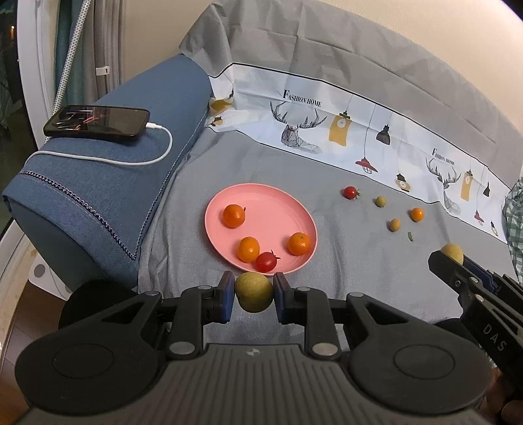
The red tomato located at [265, 262] is at a depth of 36.7 cm.
To fit around the small orange located at [233, 213], the fingers should spread 3.8 cm.
Relative to the camera, the phone sits at a depth of 26.7 cm.
